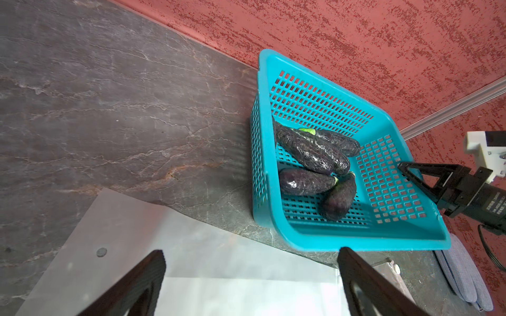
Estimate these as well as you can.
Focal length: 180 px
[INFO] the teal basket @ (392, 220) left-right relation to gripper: right
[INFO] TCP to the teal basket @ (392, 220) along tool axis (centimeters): 19.5
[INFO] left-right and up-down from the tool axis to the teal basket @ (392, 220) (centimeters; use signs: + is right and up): (27.8, -17.2)
